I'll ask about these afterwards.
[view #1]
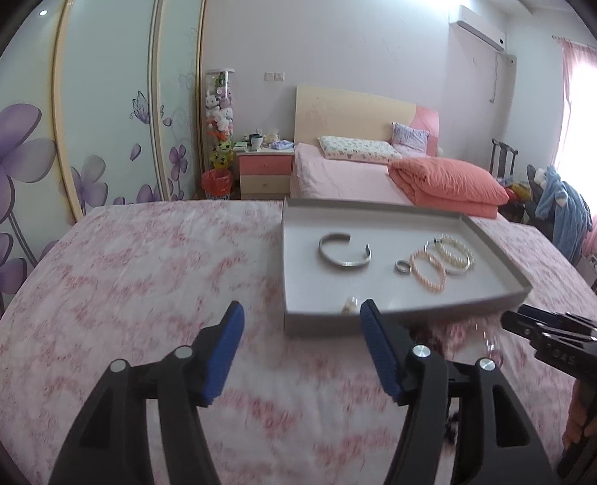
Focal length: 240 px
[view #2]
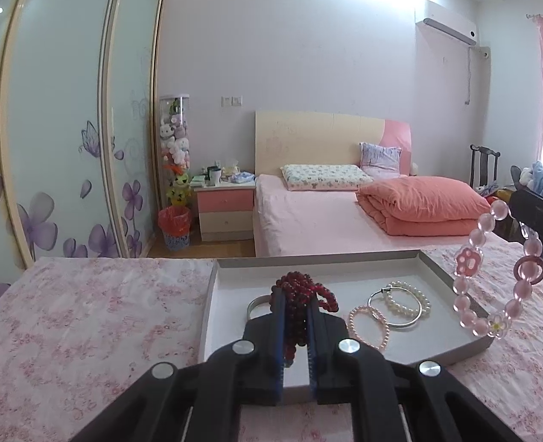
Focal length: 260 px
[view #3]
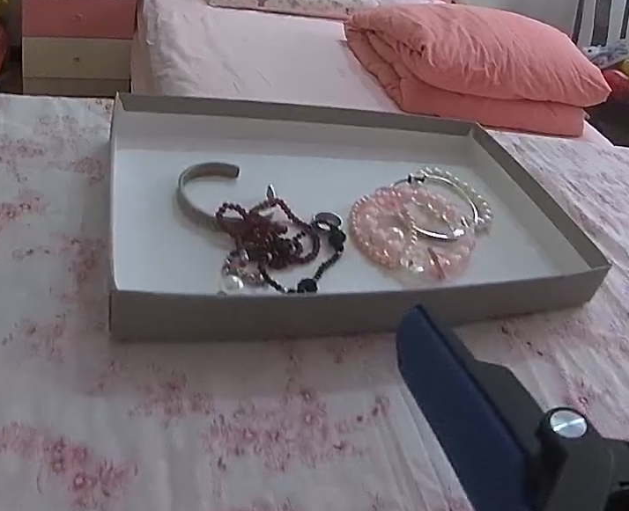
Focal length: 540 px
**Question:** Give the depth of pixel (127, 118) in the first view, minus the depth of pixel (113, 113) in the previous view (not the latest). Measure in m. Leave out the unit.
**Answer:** -0.43

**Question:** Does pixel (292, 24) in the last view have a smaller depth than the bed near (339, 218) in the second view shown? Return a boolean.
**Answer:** false

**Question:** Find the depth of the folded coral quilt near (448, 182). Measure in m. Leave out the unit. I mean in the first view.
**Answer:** 1.07

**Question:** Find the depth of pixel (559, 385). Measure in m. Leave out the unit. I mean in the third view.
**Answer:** 0.29

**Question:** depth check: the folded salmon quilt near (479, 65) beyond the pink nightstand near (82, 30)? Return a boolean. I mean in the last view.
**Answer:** false

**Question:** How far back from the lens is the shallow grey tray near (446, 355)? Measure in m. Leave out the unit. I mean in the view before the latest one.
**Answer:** 0.19

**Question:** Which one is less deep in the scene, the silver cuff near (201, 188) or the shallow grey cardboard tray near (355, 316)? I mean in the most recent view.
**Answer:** shallow grey cardboard tray

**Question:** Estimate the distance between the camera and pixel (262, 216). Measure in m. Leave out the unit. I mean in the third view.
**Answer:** 0.34

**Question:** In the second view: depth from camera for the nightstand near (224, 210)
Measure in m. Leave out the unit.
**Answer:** 1.99

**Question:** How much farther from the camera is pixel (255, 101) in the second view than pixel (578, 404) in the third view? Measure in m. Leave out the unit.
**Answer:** 1.76

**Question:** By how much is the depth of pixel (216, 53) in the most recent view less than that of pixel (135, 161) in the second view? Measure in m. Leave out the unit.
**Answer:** 0.34

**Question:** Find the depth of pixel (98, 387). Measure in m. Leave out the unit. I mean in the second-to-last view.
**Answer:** 0.18

